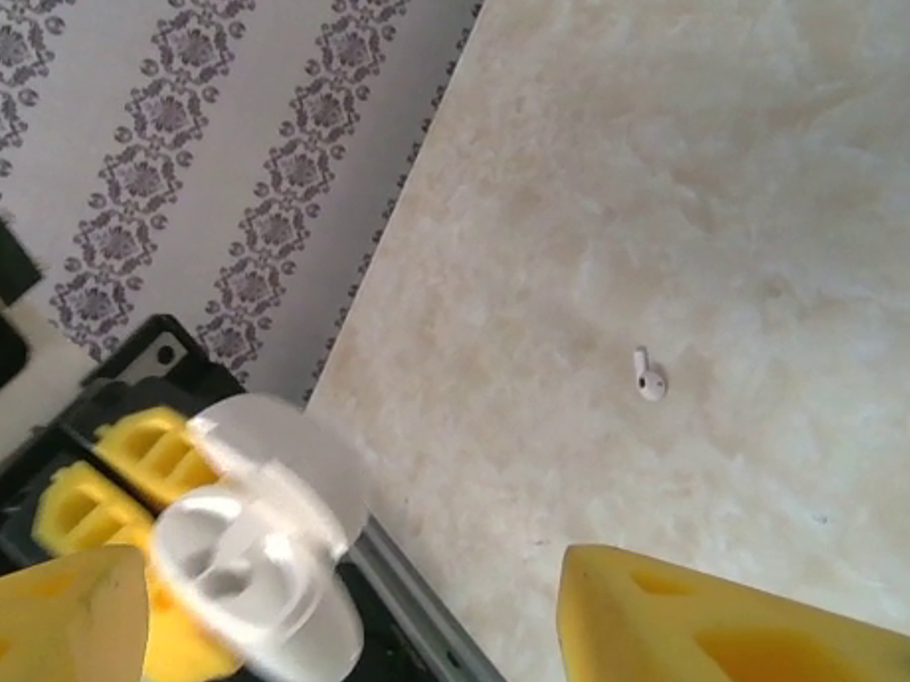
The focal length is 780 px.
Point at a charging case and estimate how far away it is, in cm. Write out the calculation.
Position in the image: (250, 548)
Edges: (254, 671), (263, 396)
Span in pixels = sqrt((263 - 254)**2 + (671 - 396)**2) = 275 px
Actual span ~ 5.1 cm
Depth = focal length * actual span / span in pixels = 780 * 5.1 / 275 = 14.5 cm
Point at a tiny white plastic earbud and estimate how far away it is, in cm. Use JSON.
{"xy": [649, 378], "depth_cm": 42.1}
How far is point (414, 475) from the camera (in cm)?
57.3
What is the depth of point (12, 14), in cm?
59.2
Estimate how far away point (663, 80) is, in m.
0.482
